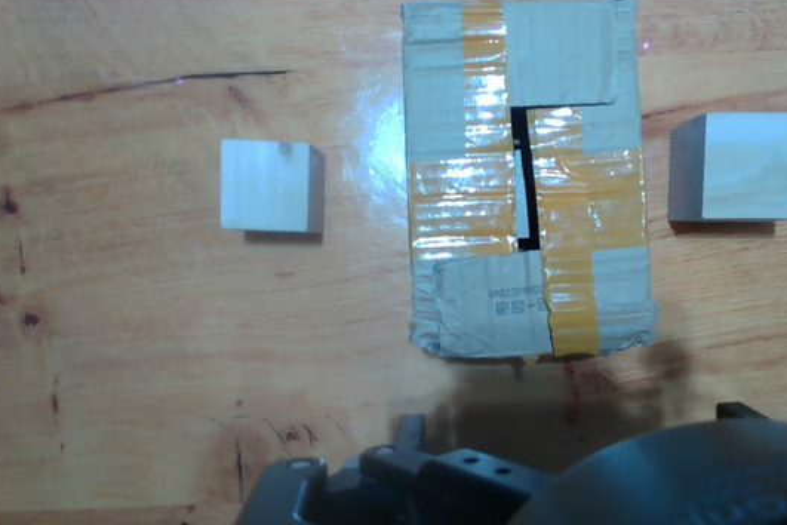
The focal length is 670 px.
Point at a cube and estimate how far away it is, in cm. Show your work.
Pixel: (741, 153)
Edges: (742, 113), (742, 221)
Span in the image = 221 - 113 = 108 px
Real span ~ 5.9 cm
Depth = focal length * real span / span in the image = 670 * 5.9 / 108 = 36.6 cm
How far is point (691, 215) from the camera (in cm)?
38.6
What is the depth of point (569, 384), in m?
0.429
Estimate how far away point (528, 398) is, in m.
0.430
